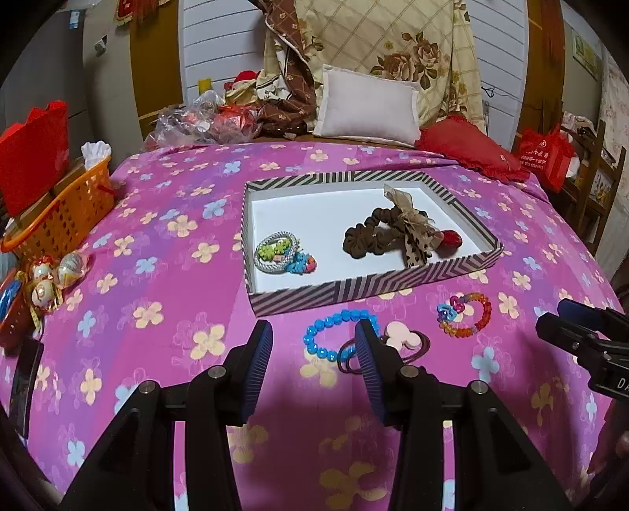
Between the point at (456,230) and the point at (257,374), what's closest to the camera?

The point at (257,374)

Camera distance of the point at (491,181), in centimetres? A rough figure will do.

53 cm

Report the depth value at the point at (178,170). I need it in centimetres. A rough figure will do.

51 cm

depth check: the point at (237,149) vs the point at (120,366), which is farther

The point at (237,149)

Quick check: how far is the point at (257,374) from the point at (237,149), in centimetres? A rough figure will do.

66 cm

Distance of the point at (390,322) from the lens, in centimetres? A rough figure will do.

21 cm

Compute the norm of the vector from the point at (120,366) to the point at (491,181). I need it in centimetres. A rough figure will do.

86 cm

